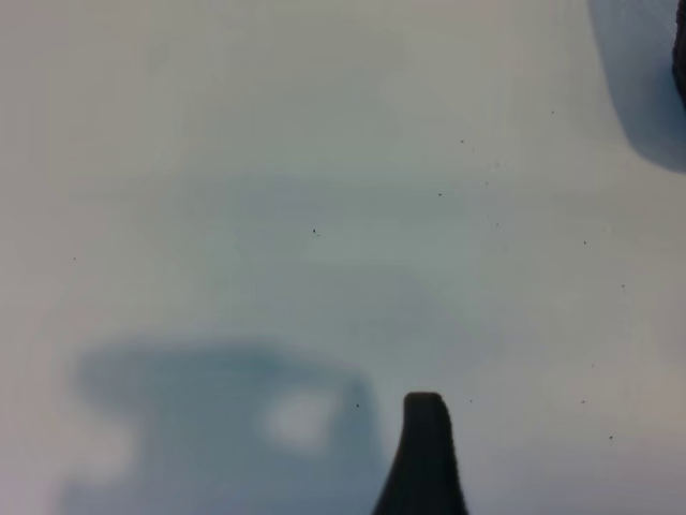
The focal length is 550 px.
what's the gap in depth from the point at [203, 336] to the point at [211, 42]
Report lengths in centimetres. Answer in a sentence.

Along the depth axis, the point at [211, 42] lies beyond the point at [203, 336] by 8.2 cm.

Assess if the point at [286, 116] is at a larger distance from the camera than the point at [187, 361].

yes

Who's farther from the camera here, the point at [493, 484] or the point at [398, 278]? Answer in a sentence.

Between the point at [493, 484] and the point at [398, 278], the object deeper in the scene is the point at [398, 278].

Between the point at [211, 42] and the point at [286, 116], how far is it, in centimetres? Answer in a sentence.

Going straight from the point at [286, 116] to the point at [211, 42] covers 7.4 cm.

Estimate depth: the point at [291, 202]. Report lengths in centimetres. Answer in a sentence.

In this image, the depth of the point at [291, 202] is roughly 30.4 cm.

